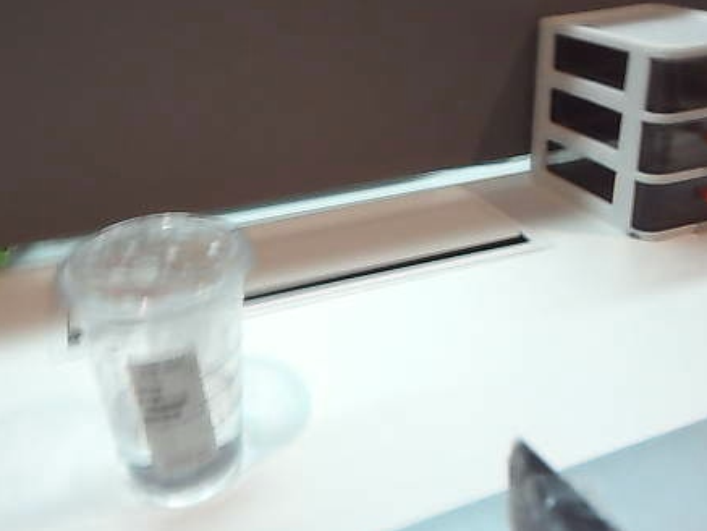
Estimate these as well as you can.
For the next grasp on the cup @ column 159, row 348, shift left or shift right? Answer: left
In the approach direction, what's the distance between the fingertips and the cup @ column 159, row 348? Answer: 18.8 cm
